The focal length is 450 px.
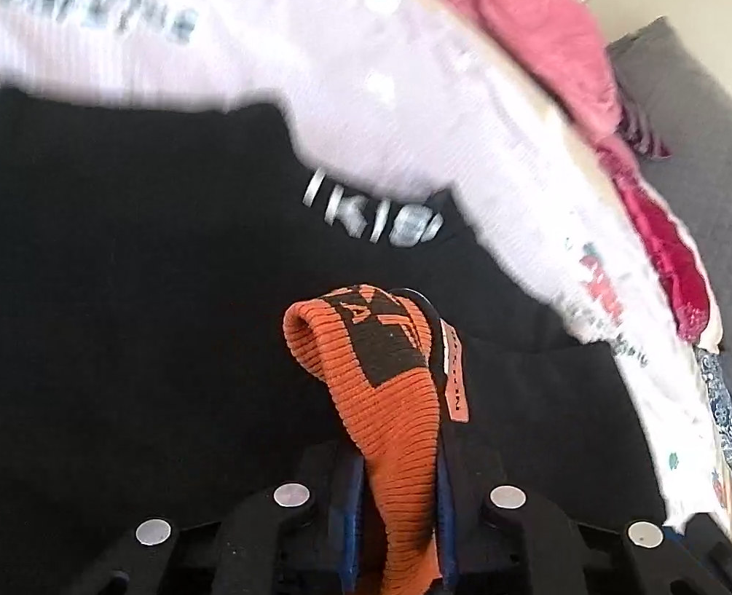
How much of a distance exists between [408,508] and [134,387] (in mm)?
81

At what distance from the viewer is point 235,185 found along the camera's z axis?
17.3 cm

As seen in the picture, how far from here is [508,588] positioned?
0.064 m

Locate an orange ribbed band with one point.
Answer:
(391, 415)

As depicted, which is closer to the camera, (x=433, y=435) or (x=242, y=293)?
(x=433, y=435)

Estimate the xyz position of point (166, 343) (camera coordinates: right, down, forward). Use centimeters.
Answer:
(-6.1, 1.4, 12.6)

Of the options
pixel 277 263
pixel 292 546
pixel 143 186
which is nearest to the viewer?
pixel 292 546

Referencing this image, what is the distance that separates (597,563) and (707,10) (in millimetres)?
2638

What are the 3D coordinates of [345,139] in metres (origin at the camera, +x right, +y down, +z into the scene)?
(-0.013, -0.093, 0.253)

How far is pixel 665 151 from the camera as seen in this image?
1332 millimetres

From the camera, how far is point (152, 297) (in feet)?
0.423

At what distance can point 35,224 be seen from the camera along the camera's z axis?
0.350ft

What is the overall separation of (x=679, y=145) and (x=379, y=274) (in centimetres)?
168.2

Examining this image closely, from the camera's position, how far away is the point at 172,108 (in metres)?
0.164

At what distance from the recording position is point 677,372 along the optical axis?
58.7cm

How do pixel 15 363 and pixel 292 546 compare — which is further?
pixel 15 363

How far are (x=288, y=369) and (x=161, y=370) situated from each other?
46 millimetres

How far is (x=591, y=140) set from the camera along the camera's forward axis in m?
1.087
